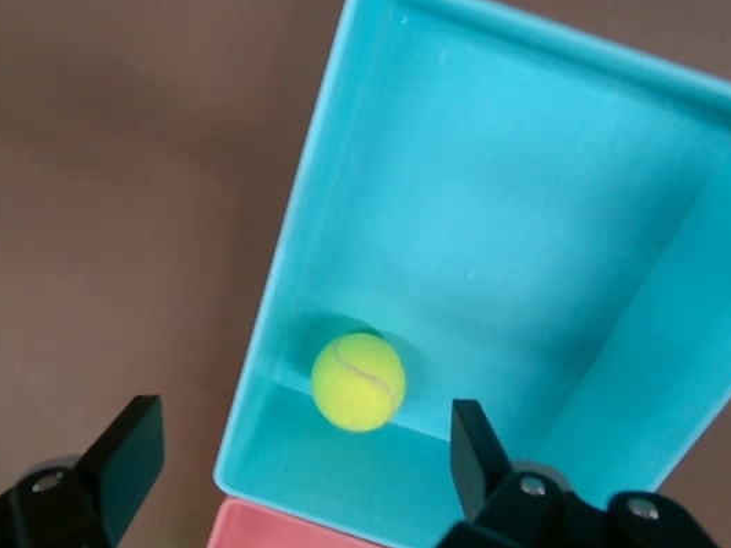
[INFO] L/R of the yellow-green tennis ball w.r.t. gripper: right
[INFO] forward end effector travel left to the pink bin at pixel <247, 525>: 11.3 inches
[INFO] range to the blue bin at pixel <543, 204> from gripper tips: 8.9 inches
[INFO] fingertip line-up move for the pink bin at pixel <247, 525>: left 3.0 inches and down 9.9 inches
